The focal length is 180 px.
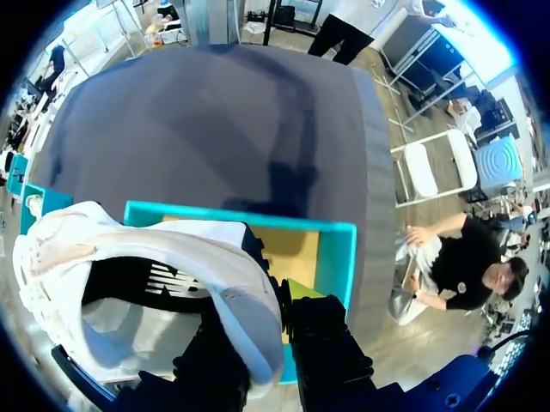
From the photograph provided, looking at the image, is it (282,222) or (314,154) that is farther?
(314,154)

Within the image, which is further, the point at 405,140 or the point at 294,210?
the point at 405,140

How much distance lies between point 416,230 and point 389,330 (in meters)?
1.187

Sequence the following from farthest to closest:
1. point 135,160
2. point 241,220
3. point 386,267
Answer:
point 386,267, point 135,160, point 241,220

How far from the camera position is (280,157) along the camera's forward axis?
0.413 meters

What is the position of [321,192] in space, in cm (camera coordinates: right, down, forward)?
(11.3, -4.1, 41.6)

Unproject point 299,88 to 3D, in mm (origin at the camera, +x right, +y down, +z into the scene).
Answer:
(78, -365, 454)

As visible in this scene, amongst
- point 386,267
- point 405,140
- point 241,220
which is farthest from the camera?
point 405,140

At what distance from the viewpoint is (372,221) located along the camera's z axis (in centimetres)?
42.9

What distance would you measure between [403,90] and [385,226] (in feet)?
8.689

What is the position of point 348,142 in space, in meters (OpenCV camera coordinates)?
(0.207, -0.187, 0.449)

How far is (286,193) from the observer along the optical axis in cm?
40.4

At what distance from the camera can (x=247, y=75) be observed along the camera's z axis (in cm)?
43.8

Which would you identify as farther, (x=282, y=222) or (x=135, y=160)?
(x=135, y=160)

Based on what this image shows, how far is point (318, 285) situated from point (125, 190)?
522 millimetres

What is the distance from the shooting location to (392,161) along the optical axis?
47.2 cm

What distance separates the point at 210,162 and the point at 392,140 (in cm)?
179.7

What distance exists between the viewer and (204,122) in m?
0.399

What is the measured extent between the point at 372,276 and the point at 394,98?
2.331 m

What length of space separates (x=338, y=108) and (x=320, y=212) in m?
0.330

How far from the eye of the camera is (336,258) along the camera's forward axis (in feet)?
1.007

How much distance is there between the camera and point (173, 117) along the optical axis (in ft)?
1.279

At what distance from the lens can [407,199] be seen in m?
1.361
